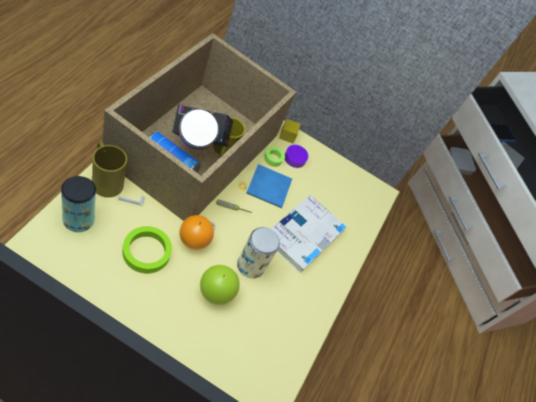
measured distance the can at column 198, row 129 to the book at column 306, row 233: 0.35m
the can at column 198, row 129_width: 0.08m
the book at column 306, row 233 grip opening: 0.12m
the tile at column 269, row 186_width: 0.09m
